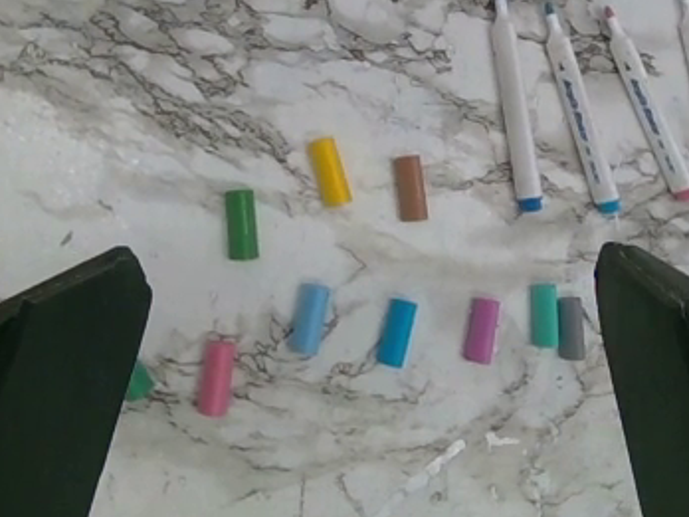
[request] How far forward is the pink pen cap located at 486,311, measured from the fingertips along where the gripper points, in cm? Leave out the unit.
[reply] 10.3
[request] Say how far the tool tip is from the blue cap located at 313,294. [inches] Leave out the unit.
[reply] 7.9
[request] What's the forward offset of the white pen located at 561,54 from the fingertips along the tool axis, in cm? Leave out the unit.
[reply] 21.1
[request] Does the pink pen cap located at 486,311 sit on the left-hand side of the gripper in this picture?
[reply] No.
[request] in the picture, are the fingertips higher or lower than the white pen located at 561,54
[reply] Lower.
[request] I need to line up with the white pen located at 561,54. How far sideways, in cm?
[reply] right: 8.7
